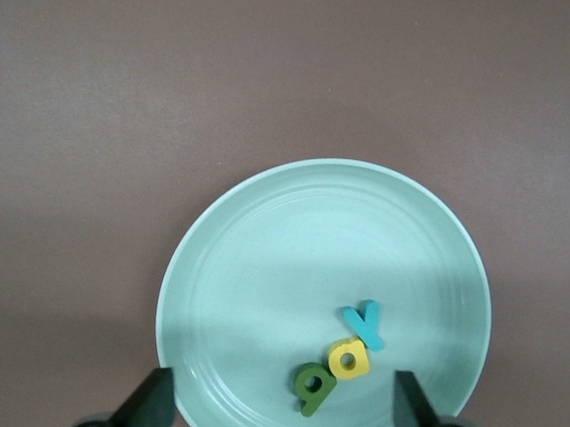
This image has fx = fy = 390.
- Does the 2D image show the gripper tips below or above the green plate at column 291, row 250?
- Below.
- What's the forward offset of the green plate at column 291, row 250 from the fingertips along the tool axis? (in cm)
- 8.2 centimetres forward.
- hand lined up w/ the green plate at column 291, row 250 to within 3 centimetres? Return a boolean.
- false
